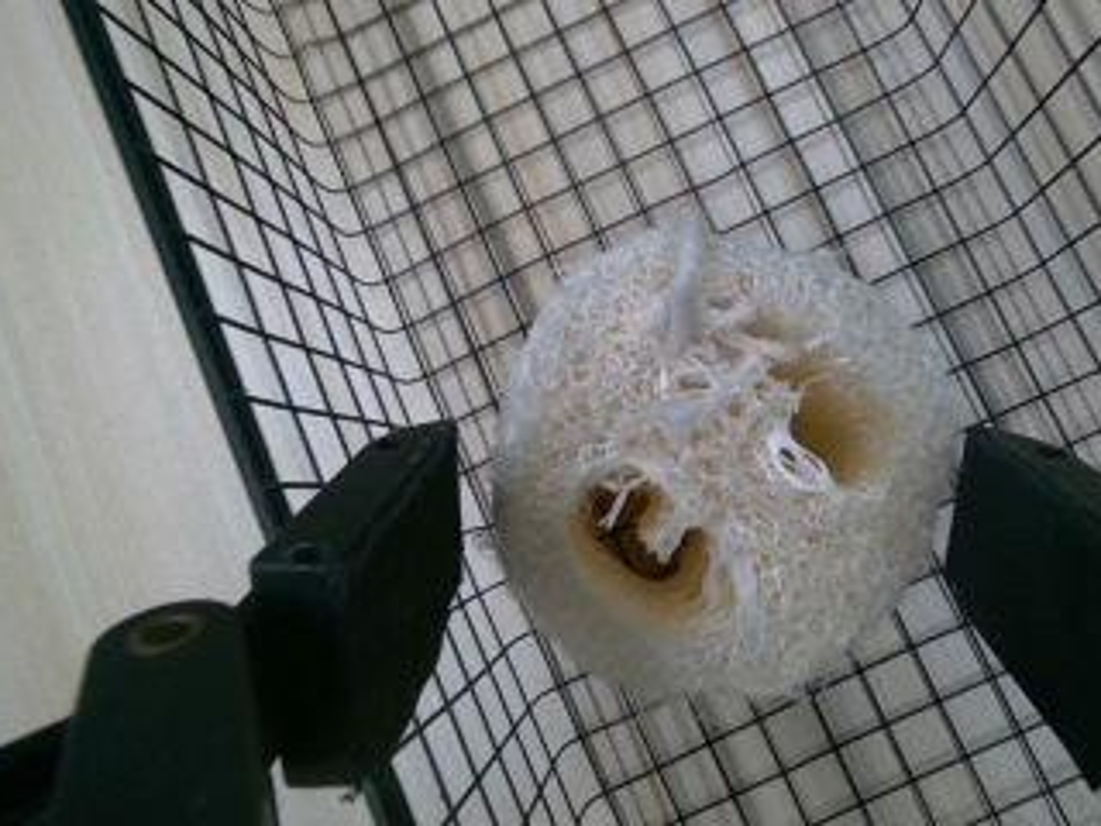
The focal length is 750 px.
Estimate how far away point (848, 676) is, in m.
0.169
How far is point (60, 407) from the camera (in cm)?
18.8
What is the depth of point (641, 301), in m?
0.076
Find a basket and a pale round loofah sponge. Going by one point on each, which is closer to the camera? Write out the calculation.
Basket: pixel (307, 94), depth ≈ 19.0 cm
Pale round loofah sponge: pixel (731, 421), depth ≈ 7.8 cm
Depths: 7.8 < 19.0
Answer: pale round loofah sponge
